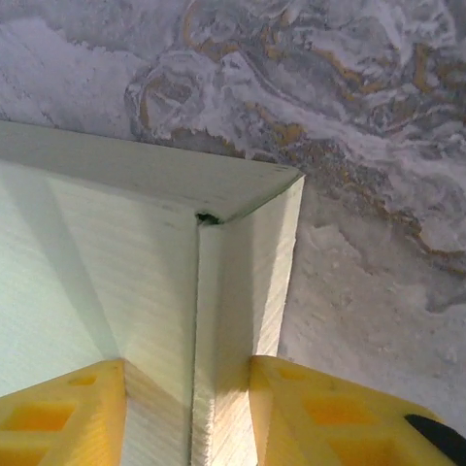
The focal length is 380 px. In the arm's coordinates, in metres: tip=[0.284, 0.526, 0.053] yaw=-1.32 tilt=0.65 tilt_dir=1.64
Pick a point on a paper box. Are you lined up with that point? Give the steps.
Paper box: pixel (57, 244)
Spot straight below the gripper: (189, 377)
Error right in the picture ≈ -0.030 m
Error up in the picture ≈ 0.032 m
Picture right, in the arm's axes = (cos(yaw), sin(yaw)) = (cos(-1.32), sin(-1.32)) = (0.248, -0.969)
Picture up, in the arm's axes = (-sin(yaw), cos(yaw)) = (0.969, 0.248)
Move = error right * picture right + error up * picture up = -0.030 * (0.248, -0.969) + 0.032 * (0.969, 0.248) = (0.024, 0.037) m
New position = tip + move = (0.284, 0.526) + (0.024, 0.037) = (0.308, 0.563) m
Distance to move = sqrt(0.024^2 + 0.037^2) = 0.044 m
Lined up (within 0.02 m)? 0.044 >= 0.02, so no
